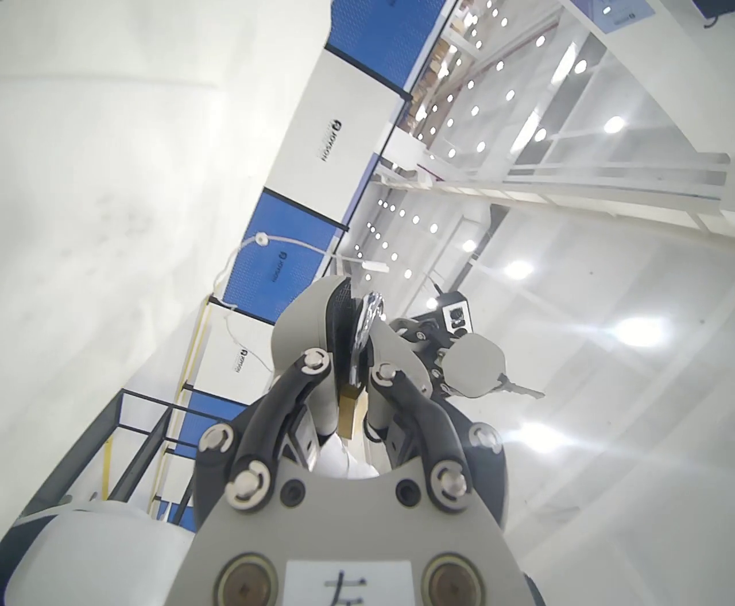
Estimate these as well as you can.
- For pixel (510, 302) and pixel (618, 558), how much farther from the camera is the first? Round it. Use a full sentence.
- Pixel (510, 302) sits deeper in the scene than pixel (618, 558), by 210 cm.
- For pixel (476, 51) and pixel (201, 318), how much farther from the camera is the first? Round it. Use a full sentence.
- Pixel (476, 51) sits deeper in the scene than pixel (201, 318), by 209 cm.
- For pixel (445, 107) and pixel (509, 274), how much farther from the camera is the first? Round it. Use a full sentence.
- Pixel (445, 107) sits deeper in the scene than pixel (509, 274), by 196 cm.
- I'd like the distance from the camera to pixel (104, 283). Round it. Use a full sentence.
- Relative to the camera, pixel (104, 283) sits at a depth of 21 cm.
- how far between pixel (510, 302) and pixel (201, 318)
Round it. Use a full sentence.
- The real-world distance between pixel (510, 302) and pixel (201, 318) is approximately 450 cm.
